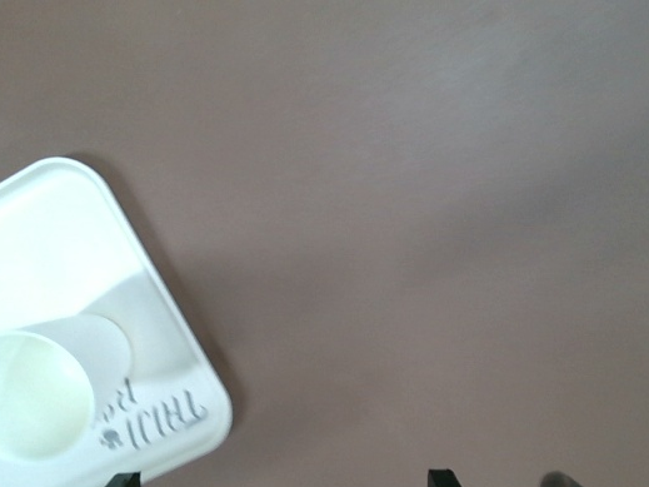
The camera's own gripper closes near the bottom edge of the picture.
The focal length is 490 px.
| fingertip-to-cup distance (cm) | 21 |
